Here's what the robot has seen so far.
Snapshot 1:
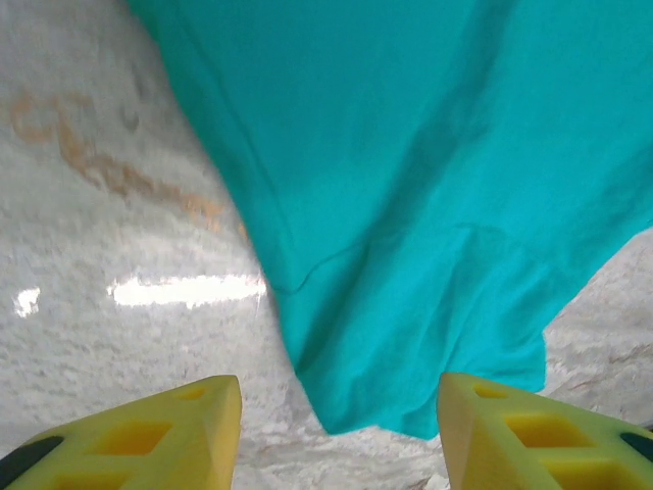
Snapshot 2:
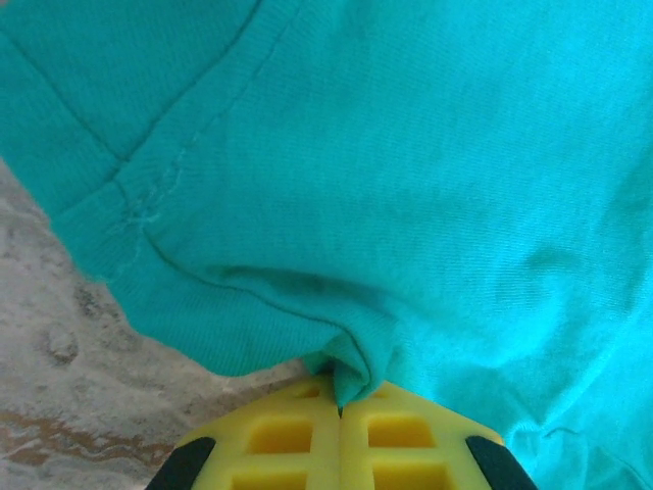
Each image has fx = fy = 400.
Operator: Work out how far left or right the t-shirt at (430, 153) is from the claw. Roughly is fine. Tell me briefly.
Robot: 17mm to the right, roughly.
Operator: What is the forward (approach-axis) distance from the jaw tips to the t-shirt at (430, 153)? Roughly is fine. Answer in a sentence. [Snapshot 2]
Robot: The t-shirt at (430, 153) is 7mm ahead.
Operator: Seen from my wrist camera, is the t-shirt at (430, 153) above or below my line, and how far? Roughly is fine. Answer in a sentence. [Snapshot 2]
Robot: It's 55mm up.
